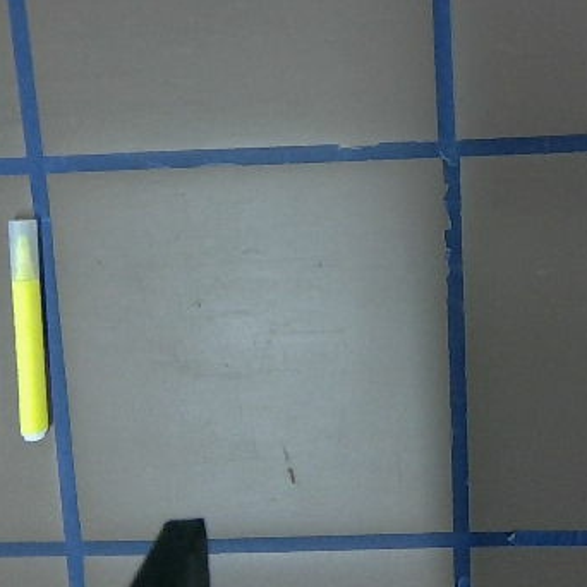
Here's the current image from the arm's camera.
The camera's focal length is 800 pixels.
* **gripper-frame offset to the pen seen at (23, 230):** 22.4 centimeters to the left; 3.2 centimeters up; 30.4 centimeters forward
